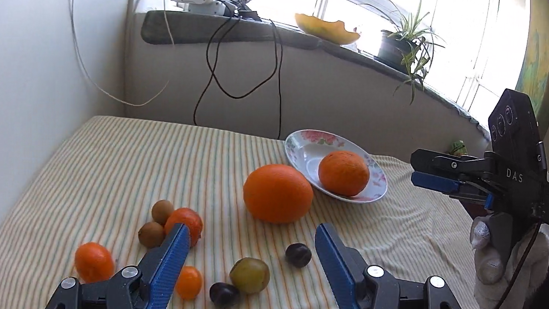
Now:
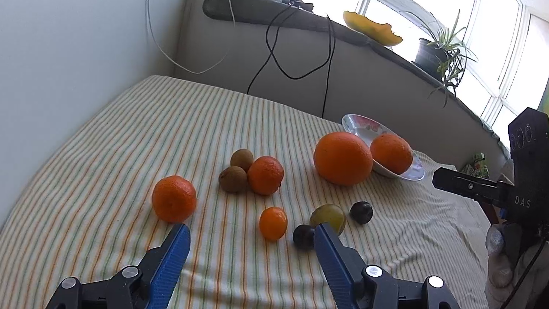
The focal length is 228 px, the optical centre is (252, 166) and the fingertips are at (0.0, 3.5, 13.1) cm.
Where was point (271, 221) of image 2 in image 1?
[180, 283]
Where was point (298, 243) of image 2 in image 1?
[214, 301]
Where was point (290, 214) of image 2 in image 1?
[210, 267]
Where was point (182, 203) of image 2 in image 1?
[96, 270]
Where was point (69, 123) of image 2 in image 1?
[14, 186]
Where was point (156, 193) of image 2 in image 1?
[76, 261]
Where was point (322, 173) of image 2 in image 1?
[254, 213]
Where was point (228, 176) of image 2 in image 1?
[143, 234]
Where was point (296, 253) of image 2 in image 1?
out of view
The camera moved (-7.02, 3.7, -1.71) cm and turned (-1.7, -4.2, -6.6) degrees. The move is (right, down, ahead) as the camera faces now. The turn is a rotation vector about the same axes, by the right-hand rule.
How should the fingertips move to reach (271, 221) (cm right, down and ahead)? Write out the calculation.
Same point in image 1: (180, 283)
Lens distortion: too large to triangulate
Depth ~ 18.1 cm
Right of the camera = (x - centre x) * depth / focal length = (271 - 252) * 18.1 / 228 = 1.5 cm
Down from the camera = (y - centre y) * depth / focal length = (221 - 166) * 18.1 / 228 = 4.4 cm
Offset = (right, down, depth) - fingertips = (1.5, 4.4, 18.1) - (0.0, 3.5, 13.1) = (1.5, 0.9, 5.0) cm
Is that point where the fingertips would close? no
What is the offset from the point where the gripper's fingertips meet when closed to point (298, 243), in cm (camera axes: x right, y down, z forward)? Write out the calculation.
Same point in image 1: (214, 301)
Lens distortion: too large to triangulate
Depth ~ 18.2 cm
Right of the camera ~ 3.9 cm
Down from the camera ~ 6.5 cm
Offset = (right, down, depth) - fingertips = (3.9, 6.5, 18.2) - (0.0, 3.5, 13.1) = (3.9, 3.0, 5.1) cm
Is that point where the fingertips would close? no
